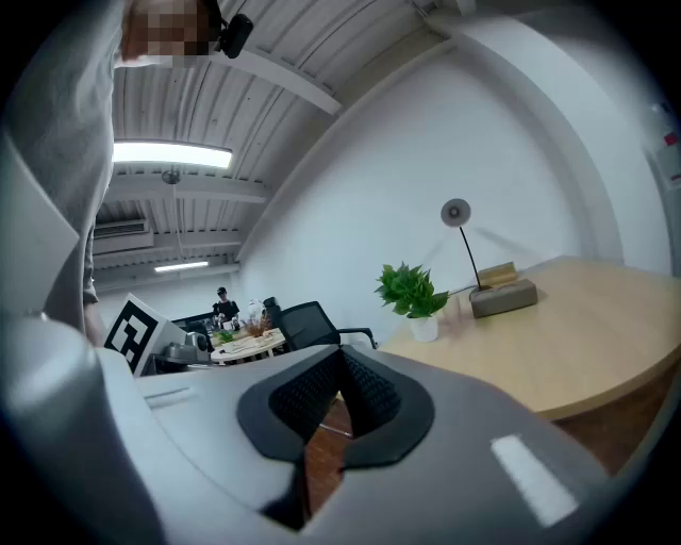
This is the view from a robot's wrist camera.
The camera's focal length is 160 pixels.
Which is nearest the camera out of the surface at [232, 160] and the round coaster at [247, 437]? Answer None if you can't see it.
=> None
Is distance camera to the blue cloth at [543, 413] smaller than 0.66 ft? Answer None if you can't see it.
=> None
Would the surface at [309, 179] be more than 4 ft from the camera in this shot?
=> Yes
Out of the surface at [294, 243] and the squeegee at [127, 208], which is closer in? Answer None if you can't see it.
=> None
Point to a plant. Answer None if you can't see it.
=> [414, 296]
